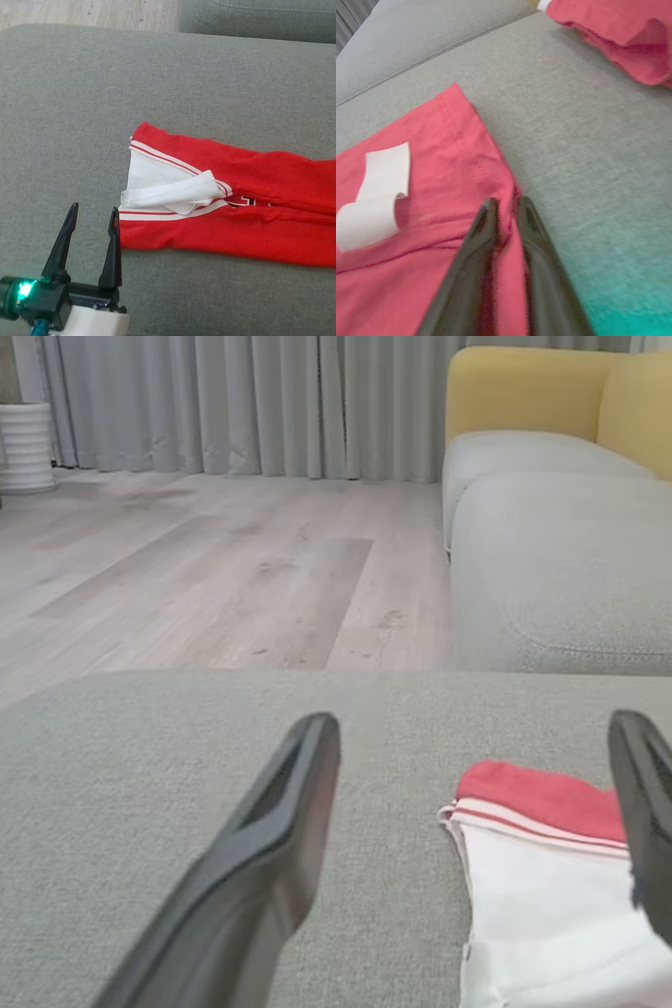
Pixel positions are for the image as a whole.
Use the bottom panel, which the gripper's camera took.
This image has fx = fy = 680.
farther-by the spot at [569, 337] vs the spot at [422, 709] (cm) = 286
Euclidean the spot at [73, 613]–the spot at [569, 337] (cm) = 282
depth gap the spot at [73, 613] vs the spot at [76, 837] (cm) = 142
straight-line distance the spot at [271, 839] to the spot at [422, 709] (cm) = 33
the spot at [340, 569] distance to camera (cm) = 205
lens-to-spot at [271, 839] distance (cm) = 8
